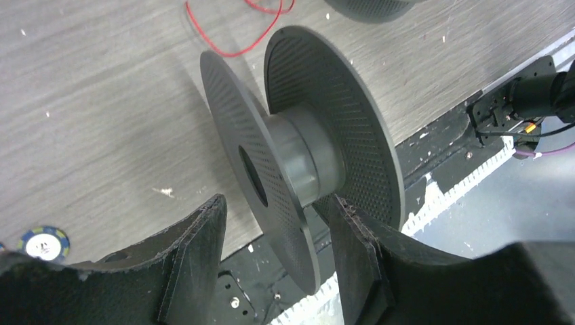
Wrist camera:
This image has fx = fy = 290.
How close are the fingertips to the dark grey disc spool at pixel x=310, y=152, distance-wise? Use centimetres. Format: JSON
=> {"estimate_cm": 6.5}
